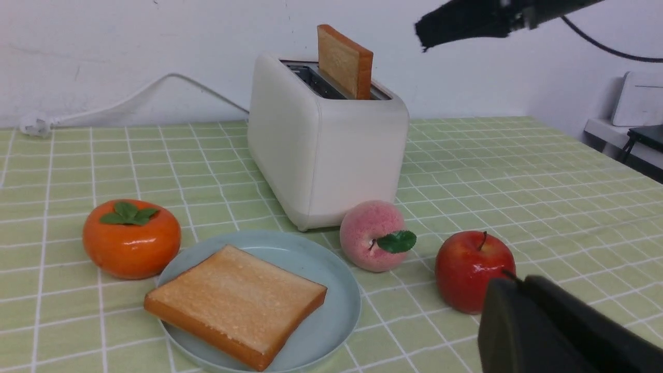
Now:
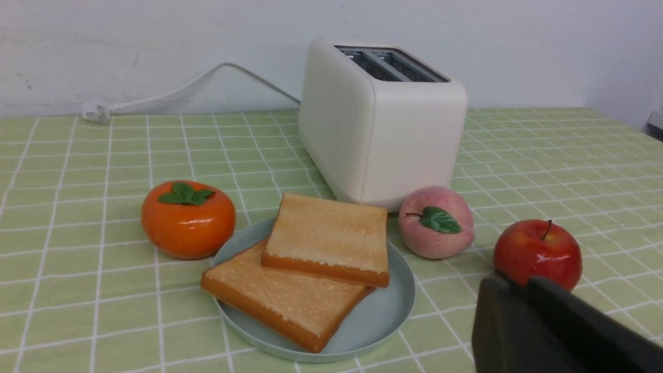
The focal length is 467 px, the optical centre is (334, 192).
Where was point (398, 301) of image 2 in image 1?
[344, 314]
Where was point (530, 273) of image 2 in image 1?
[466, 283]
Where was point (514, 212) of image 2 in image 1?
[456, 221]
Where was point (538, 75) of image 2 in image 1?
[481, 87]
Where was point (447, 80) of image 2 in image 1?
[390, 97]
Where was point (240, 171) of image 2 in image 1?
[188, 185]
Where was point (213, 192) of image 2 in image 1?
[157, 211]
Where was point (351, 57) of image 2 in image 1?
[297, 72]
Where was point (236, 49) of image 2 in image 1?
[184, 61]
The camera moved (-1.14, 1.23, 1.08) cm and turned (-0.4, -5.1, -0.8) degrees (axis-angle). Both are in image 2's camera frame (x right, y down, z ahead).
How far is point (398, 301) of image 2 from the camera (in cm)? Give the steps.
Match in image 1: (344, 314)
Lens distortion: small
Corrected for the turn = (344, 314) rotated by (0.4, 5.1, 0.8) degrees = (384, 312)
Disparity in x = 384 - 398 = -14 px
Pixels from centre = 384 - 334 = 50 px
Depth = (focal length * move right - pixels from centre * move ahead) / disparity = (467 * (-1.14) - 50 * 1.08) / (-14) = (-532.38 - 54) / (-14) = -586.38 / (-14) = 41.9 cm
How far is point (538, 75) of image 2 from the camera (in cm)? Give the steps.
Match in image 1: (481, 87)
Lens distortion: small
Corrected for the turn = (481, 87) rotated by (0.4, 5.1, 0.8) degrees = (530, 82)
Disparity in x = 530 - 538 = -8 px, too small to triangulate
Depth by eye ≈ 98.9 cm
